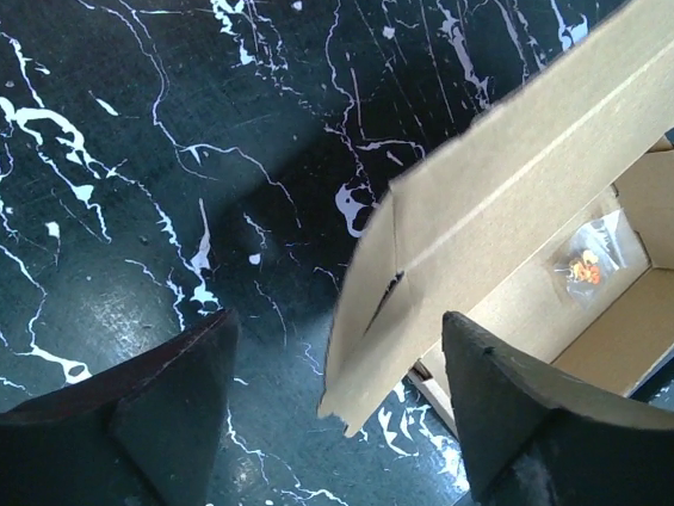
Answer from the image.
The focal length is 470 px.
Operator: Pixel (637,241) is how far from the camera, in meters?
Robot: 0.301 meters.
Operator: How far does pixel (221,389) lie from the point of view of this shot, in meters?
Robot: 0.129 meters.
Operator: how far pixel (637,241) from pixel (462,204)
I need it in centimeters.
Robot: 22.7 centimeters.
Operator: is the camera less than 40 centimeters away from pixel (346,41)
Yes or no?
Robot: Yes.
